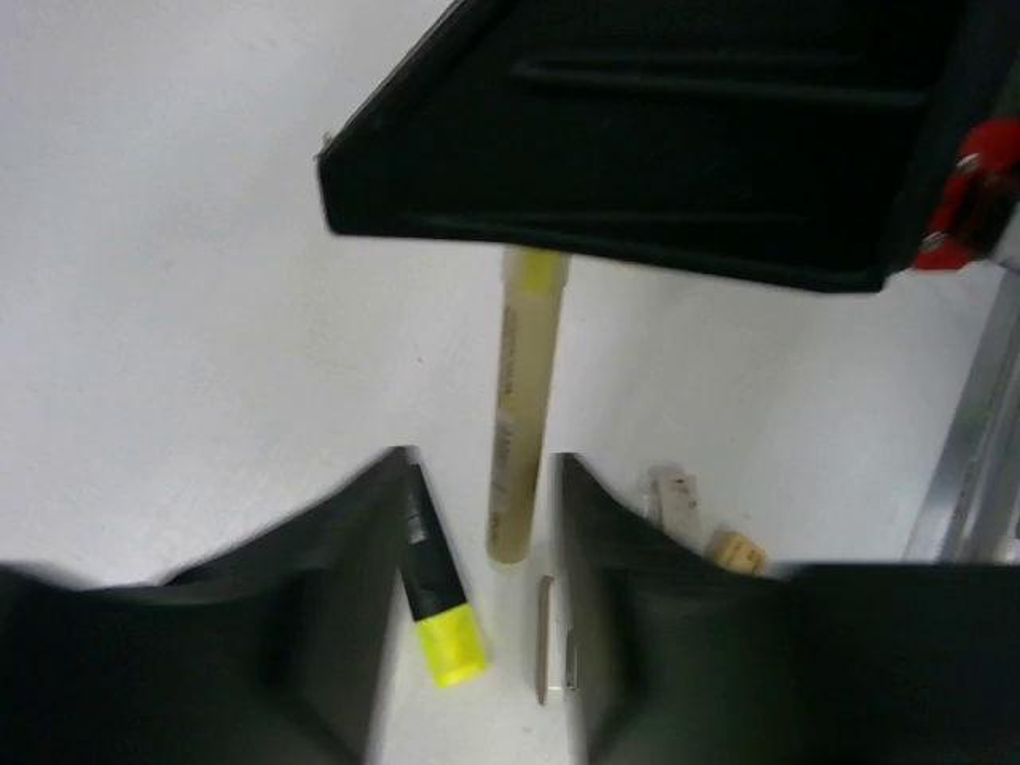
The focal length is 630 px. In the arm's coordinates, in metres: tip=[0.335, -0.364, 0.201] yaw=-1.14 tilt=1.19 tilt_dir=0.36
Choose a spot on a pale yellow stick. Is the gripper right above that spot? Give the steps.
Pale yellow stick: pixel (518, 383)
Where the gripper would land: (480, 463)
Gap right in the picture ≈ 0.003 m
Gap up in the picture ≈ 0.009 m
Picture right, in the arm's axes = (cos(yaw), sin(yaw)) = (cos(-1.14), sin(-1.14)) = (0.418, -0.909)
Picture up, in the arm's axes = (-sin(yaw), cos(yaw)) = (0.909, 0.418)
Move = gap right × picture right + gap up × picture up = 0.003 × (0.418, -0.909) + 0.009 × (0.909, 0.418) = (0.009, 0.001) m
Target = tip + move = (0.335, -0.364) + (0.009, 0.001) = (0.344, -0.363) m
Length of the move = √(0.009² + 0.001²) = 0.009 m
Lined up (within 0.02 m)? 0.009 < 0.02, so yes
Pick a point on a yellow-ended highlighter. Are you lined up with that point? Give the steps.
Yellow-ended highlighter: pixel (434, 598)
Where the gripper would land: (480, 463)
Gap right in the picture ≈ -0.002 m
Gap up in the picture ≈ -0.034 m
Picture right, in the arm's axes = (cos(yaw), sin(yaw)) = (cos(-1.14), sin(-1.14)) = (0.418, -0.909)
Picture up, in the arm's axes = (-sin(yaw), cos(yaw)) = (0.909, 0.418)
Move = gap right × picture right + gap up × picture up = -0.002 × (0.418, -0.909) + (-0.034) × (0.909, 0.418) = (-0.032, -0.012) m
Target = tip + move = (0.335, -0.364) + (-0.032, -0.012) = (0.303, -0.376) m
Length of the move = √((-0.032)² + (-0.012)²) = 0.034 m
Lined up (within 0.02 m)? 0.034 ≥ 0.02, so no
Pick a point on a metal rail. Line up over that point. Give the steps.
Metal rail: pixel (972, 431)
Where the gripper would land: (480, 463)
Gap right in the picture ≈ 0.316 m
Gap up in the picture ≈ 0.060 m
Picture right, in the arm's axes = (cos(yaw), sin(yaw)) = (cos(-1.14), sin(-1.14)) = (0.418, -0.909)
Picture up, in the arm's axes = (-sin(yaw), cos(yaw)) = (0.909, 0.418)
Move = gap right × picture right + gap up × picture up = 0.316 × (0.418, -0.909) + 0.060 × (0.909, 0.418) = (0.187, -0.262) m
Target = tip + move = (0.335, -0.364) + (0.187, -0.262) = (0.522, -0.626) m
Length of the move = √(0.187² + (-0.262)²) = 0.322 m
Lined up already (within 0.02 m)? 0.322 ≥ 0.02, so no
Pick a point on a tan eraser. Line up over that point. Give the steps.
Tan eraser: pixel (733, 553)
Where the gripper would land: (480, 463)
Gap right in the picture ≈ 0.150 m
Gap up in the picture ≈ -0.013 m
Picture right, in the arm's axes = (cos(yaw), sin(yaw)) = (cos(-1.14), sin(-1.14)) = (0.418, -0.909)
Picture up, in the arm's axes = (-sin(yaw), cos(yaw)) = (0.909, 0.418)
Move = gap right × picture right + gap up × picture up = 0.150 × (0.418, -0.909) + (-0.013) × (0.909, 0.418) = (0.051, -0.142) m
Target = tip + move = (0.335, -0.364) + (0.051, -0.142) = (0.386, -0.506) m
Length of the move = √(0.051² + (-0.142)²) = 0.151 m
Lined up already (within 0.02 m)? 0.151 ≥ 0.02, so no
